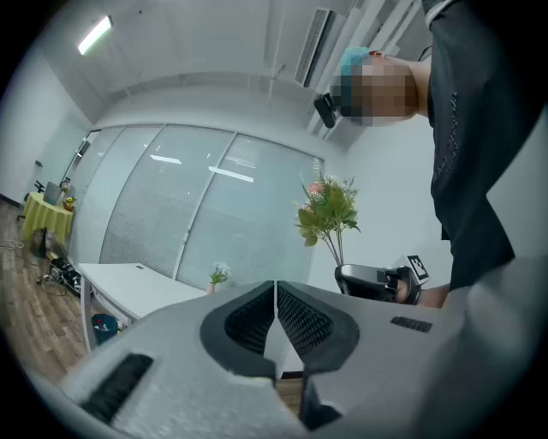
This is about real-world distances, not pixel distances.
Going straight from pixel x=241, y=160 to pixel x=252, y=211 covers 54.1 cm.
Relative to the camera, pixel x=241, y=160 sits at a depth of 119.4 cm.
The estimated depth of pixel x=378, y=195 from the camera is 83.1 cm.
Pixel x=252, y=102 is at a depth of 141.7 cm.
Looking at pixel x=187, y=232 and pixel x=312, y=325, the one further back is pixel x=187, y=232.
The camera depth at pixel x=252, y=211 is 108.6 cm.
Seen from the camera, pixel x=259, y=268 lies at a depth of 98.0 cm.
